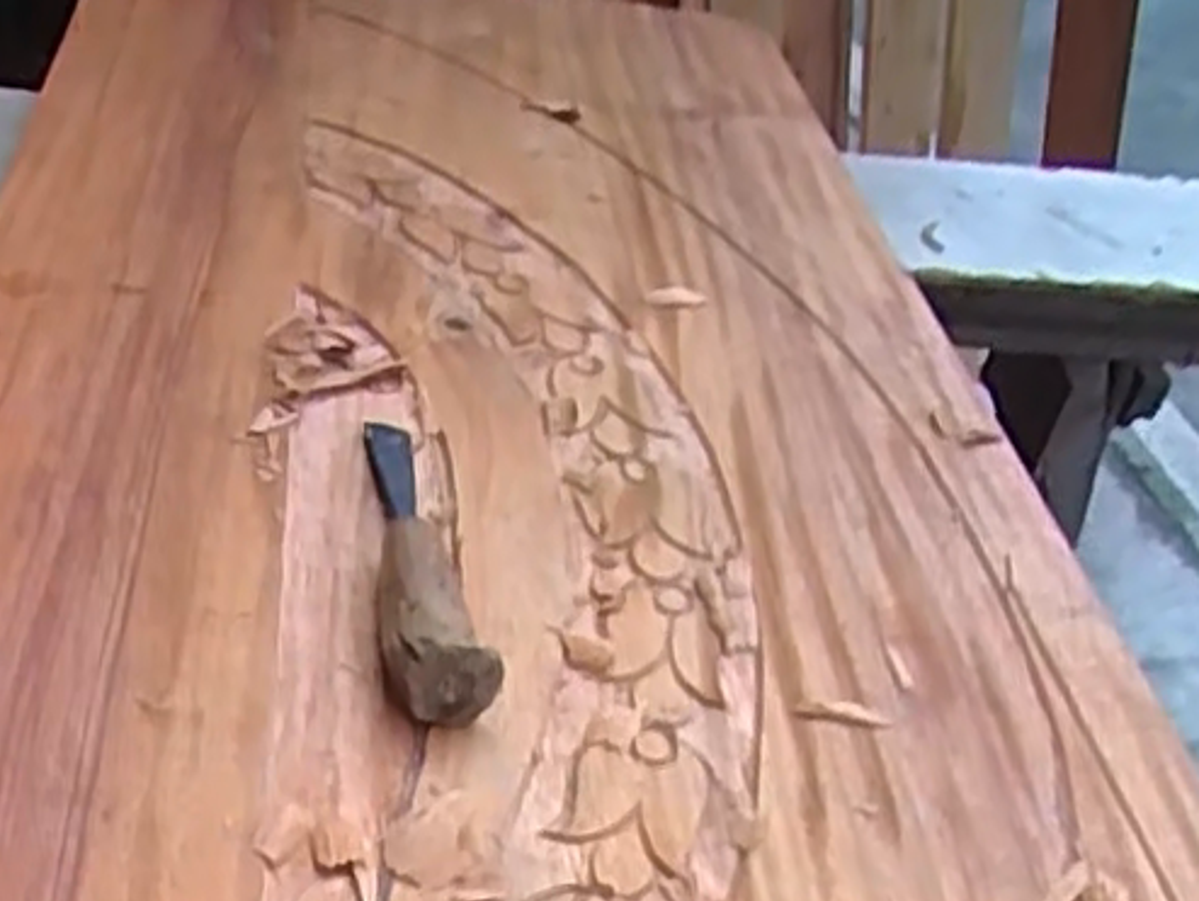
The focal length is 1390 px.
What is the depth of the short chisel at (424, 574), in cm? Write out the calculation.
Edges: (364, 428), (480, 715)
True size ≈ 14.3 cm
Apparent size = √((480 − 364)² + (715 − 428)²) = 310 px
Distance from the camera = focal length × true size / apparent size = 1390 × 14.3 / 310 = 64.1 cm
